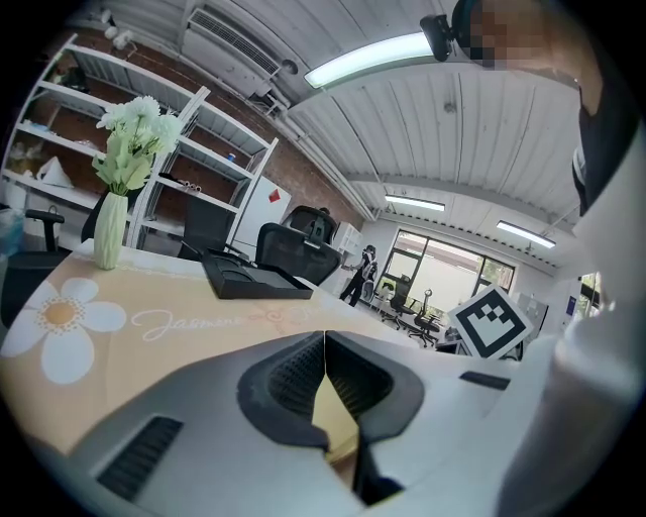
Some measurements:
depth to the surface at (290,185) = 257 cm
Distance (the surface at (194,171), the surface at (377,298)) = 467 cm
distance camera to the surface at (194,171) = 143 cm
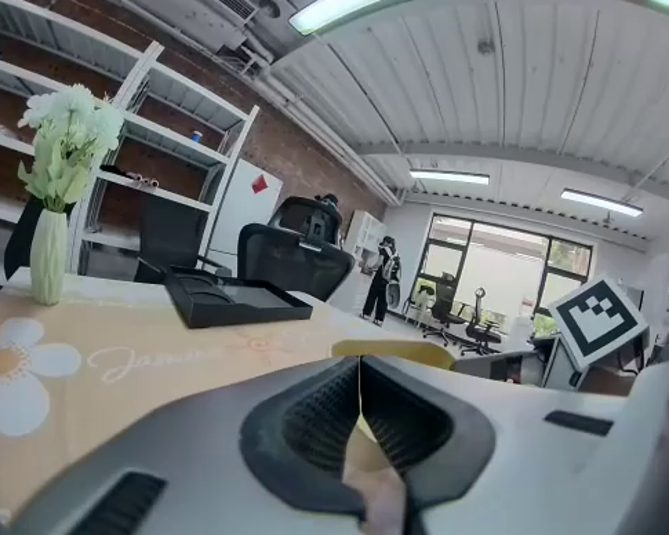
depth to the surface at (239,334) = 35 cm
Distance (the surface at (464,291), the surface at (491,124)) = 302 cm
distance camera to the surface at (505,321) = 309 cm
